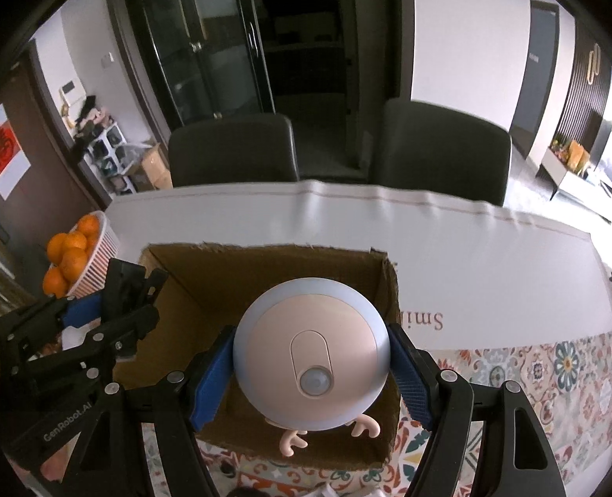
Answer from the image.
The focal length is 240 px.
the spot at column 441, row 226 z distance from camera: 369 millimeters.
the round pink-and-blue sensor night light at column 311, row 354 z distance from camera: 85 millimeters.
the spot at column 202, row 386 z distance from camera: 67 millimeters.
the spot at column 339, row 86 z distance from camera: 2483 millimeters.
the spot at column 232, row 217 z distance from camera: 438 millimeters.
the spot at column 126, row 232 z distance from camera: 471 millimeters.
